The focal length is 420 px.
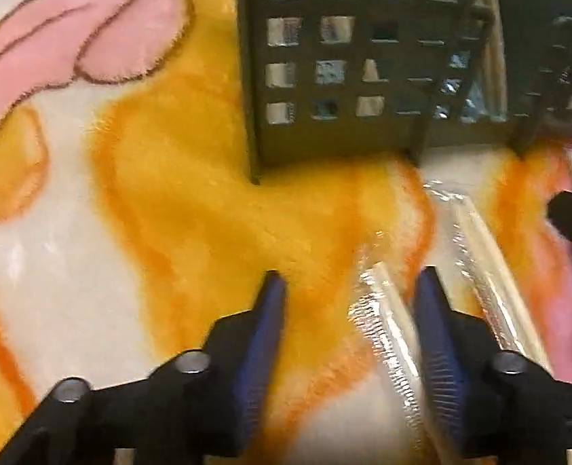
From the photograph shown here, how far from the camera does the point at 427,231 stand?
0.440 ft

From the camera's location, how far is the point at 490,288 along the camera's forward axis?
0.12 meters

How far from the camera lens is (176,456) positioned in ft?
0.20

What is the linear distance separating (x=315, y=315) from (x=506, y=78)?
10.8 centimetres

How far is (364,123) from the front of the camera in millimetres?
134

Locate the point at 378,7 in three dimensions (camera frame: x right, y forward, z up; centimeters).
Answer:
(2.3, 9.5, 5.8)

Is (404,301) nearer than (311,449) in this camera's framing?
No

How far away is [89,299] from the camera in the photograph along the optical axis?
120 millimetres

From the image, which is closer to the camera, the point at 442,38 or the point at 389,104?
the point at 442,38

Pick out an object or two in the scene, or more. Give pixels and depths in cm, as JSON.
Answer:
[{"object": "dark green slotted utensil holder", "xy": [385, 26], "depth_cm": 10.4}]

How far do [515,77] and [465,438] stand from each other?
0.407ft

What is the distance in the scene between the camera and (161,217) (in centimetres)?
13.5

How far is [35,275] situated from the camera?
123 millimetres

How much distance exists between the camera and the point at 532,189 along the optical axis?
0.14 m

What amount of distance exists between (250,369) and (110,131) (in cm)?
11.4

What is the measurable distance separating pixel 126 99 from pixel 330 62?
9.5 centimetres

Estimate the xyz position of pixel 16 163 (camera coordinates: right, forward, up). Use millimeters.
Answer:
(-113, 145, 24)

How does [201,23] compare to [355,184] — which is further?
[201,23]
